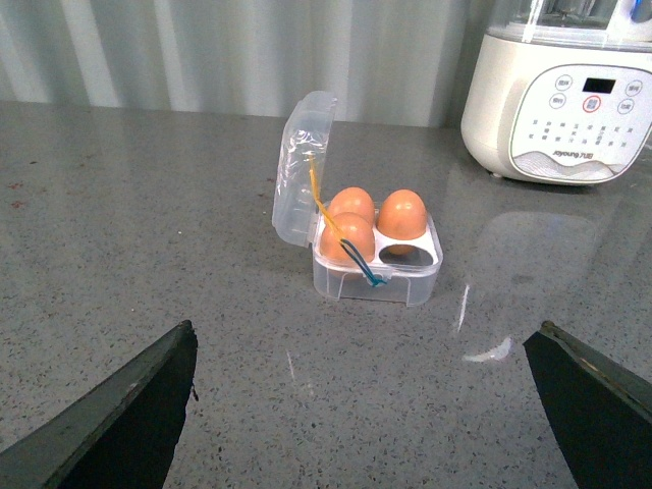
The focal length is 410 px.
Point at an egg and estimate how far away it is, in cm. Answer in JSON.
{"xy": [351, 199], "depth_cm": 33.6}
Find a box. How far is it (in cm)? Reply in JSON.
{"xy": [409, 274], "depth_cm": 29.8}
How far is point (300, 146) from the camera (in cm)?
26.3
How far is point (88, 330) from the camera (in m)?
0.281
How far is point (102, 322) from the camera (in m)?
0.288
